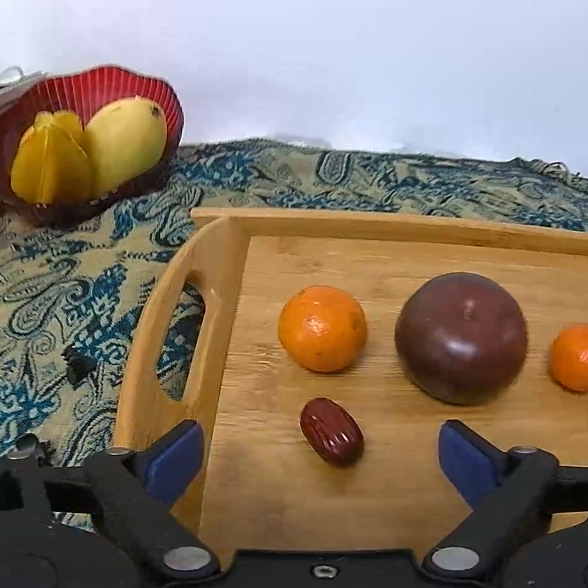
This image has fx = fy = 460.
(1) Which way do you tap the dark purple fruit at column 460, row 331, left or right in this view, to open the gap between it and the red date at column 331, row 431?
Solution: Right
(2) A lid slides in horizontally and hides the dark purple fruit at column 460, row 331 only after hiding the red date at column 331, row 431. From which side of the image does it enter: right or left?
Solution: Left
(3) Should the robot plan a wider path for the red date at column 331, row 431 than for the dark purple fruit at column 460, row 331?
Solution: No
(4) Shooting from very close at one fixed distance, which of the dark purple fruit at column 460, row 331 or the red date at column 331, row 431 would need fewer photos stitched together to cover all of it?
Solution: The red date
